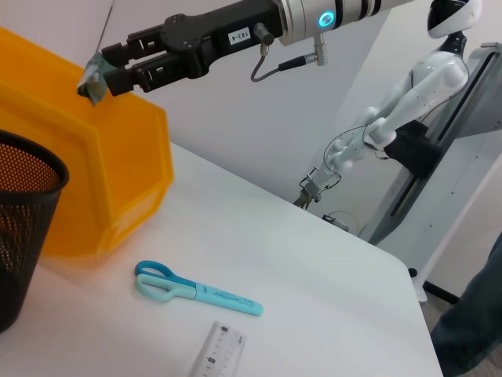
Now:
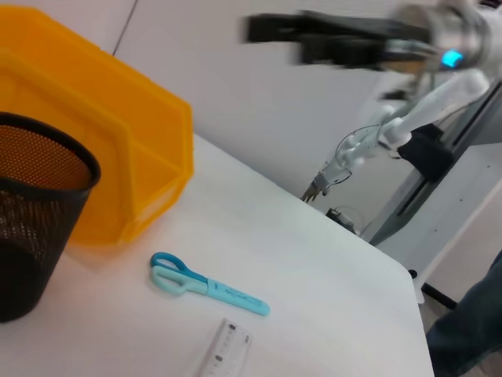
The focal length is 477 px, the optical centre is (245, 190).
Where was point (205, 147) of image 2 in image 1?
[188, 157]
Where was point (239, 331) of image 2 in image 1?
[232, 333]
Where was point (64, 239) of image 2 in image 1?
[37, 247]
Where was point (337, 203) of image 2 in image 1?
[331, 209]
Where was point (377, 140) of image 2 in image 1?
[363, 141]
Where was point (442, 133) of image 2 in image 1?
[427, 128]
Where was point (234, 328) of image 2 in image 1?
[227, 330]
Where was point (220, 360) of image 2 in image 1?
[213, 362]
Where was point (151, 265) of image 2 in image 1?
[136, 274]
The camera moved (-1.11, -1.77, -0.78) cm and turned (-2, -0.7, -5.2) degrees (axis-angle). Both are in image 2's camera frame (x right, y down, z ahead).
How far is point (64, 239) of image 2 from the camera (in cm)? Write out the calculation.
Match in image 1: (37, 247)
Lens distortion: small
Without the rotation = (37, 247) rotated by (2, 0.7, 5.2) degrees = (41, 211)
Disparity in y = 211 − 239 = -28 px
Pixels from centre = 211 − 190 = 21 px
Depth = (focal length × move down − pixels from centre × move ahead) / disparity = (477 × (-1.77) − 21 × (-0.78)) / (-28) = (-844.29 − (-16.38)) / (-28) = -827.91 / (-28) = 29.6 cm
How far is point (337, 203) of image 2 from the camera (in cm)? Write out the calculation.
Match in image 1: (331, 209)
Lens distortion: small
Without the rotation = (331, 209) rotated by (2, 0.7, 5.2) degrees = (336, 200)
Disparity in y = 200 − 203 = -3 px, too small to triangulate
Estimated depth ≈ 243.9 cm
